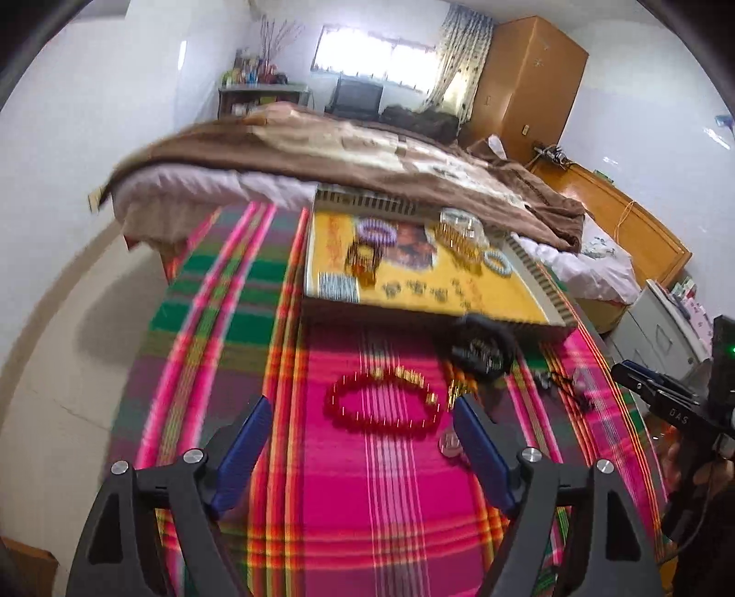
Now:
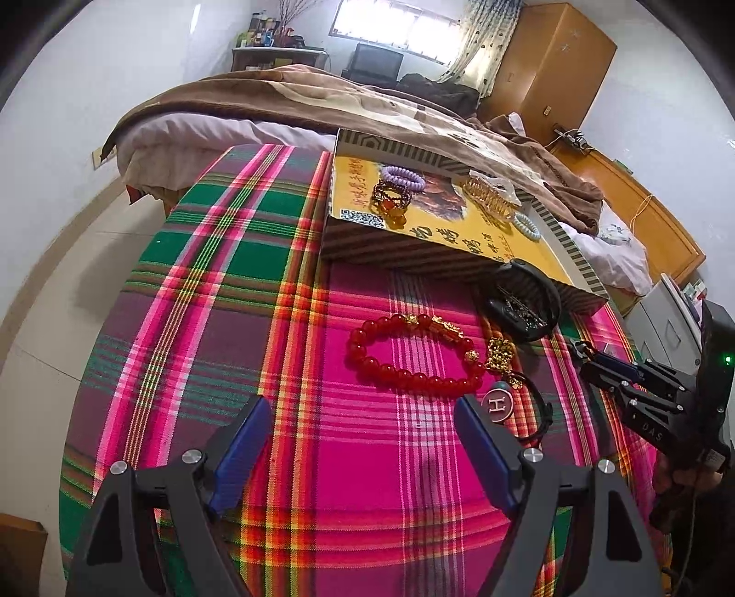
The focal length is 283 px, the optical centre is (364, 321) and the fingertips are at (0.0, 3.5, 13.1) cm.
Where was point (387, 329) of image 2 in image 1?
[358, 382]
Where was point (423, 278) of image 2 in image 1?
[391, 332]
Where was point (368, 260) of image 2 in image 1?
[341, 322]
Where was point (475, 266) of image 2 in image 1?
[436, 320]
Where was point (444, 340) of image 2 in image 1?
[408, 387]
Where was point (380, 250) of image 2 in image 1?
[351, 315]
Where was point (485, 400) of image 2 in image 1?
[443, 438]
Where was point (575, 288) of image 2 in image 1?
[538, 323]
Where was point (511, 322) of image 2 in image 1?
[472, 365]
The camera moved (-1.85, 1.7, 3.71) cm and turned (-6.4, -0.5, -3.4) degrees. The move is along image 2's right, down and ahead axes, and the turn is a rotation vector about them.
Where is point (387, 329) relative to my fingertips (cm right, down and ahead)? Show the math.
In image 1: (358, 382)
Lens distortion: small
Corrected for the turn = (358, 382) rotated by (6.4, 0.5, 3.4) degrees = (358, 349)
Disparity in x = 358 - 387 = -29 px
Pixels from centre = 358 - 364 = -6 px
Depth = (focal length × move right - pixels from centre × move ahead) / disparity = (283 × (-1.85) - (-6) × 3.71) / (-29) = (-523.55 - (-22.26)) / (-29) = -501.29 / (-29) = 17.3 cm
Right of the camera = (x - centre x) × depth / focal length = (387 - 364) × 17.3 / 283 = 1.4 cm
Down from the camera = (y - centre y) × depth / focal length = (329 - 321) × 17.3 / 283 = 0.5 cm
Offset = (right, down, depth) - fingertips = (1.4, 0.5, 17.3) - (0.0, 3.5, 13.1) = (1.4, -3.0, 4.2) cm
Would closing now pinch that exact spot? no
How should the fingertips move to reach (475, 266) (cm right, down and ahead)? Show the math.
In image 1: (436, 320)
Lens distortion: too large to triangulate
Estimated depth ≈ 19.7 cm
Right of the camera ≈ 8.3 cm
Down from the camera ≈ -4.1 cm
Offset = (right, down, depth) - fingertips = (8.3, -4.1, 19.7) - (0.0, 3.5, 13.1) = (8.3, -7.6, 6.6) cm
Would closing now pinch that exact spot? no
